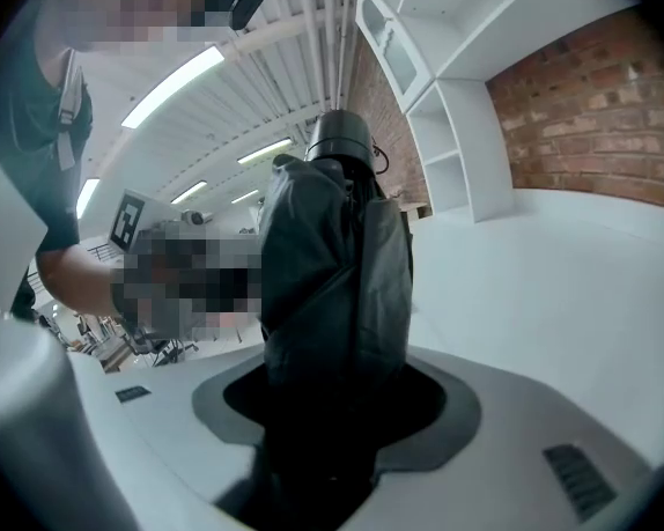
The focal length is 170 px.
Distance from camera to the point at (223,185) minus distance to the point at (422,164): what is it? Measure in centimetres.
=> Estimated 332.8 cm.
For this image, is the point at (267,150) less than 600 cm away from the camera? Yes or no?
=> yes
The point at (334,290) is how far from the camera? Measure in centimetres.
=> The depth is 6.7 cm.
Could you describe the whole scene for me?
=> This is a wide, curved view of an indoor space with a white ceiling, long bright lights and a brick wall beside white shelving. A dark, folded item that looks like a black umbrella stands upright in the middle. On the left, a person in a dark green top reaches an arm towards it, with parts of the picture pixelated.
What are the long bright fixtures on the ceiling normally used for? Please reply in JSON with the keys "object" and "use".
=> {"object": "ceiling lights", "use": "lighting up the room"}
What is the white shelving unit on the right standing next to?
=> The white shelving unit is next to a red brick wall.
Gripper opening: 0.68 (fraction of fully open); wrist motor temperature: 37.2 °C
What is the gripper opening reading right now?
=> 0.68 of fully open
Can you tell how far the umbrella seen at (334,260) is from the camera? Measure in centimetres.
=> Maybe 7.1 cm.
